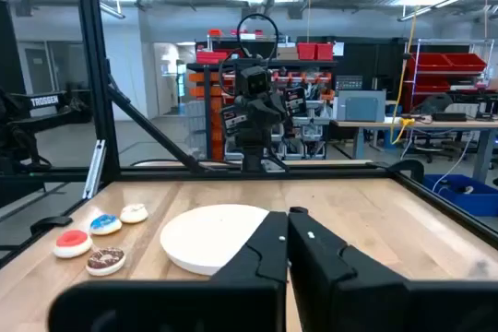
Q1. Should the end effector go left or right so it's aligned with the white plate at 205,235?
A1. It's left for the white plate at 205,235.

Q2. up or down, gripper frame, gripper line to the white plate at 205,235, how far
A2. 22.1 cm down.

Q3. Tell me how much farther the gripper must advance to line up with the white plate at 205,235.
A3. 32.3 cm in the pointing direction.

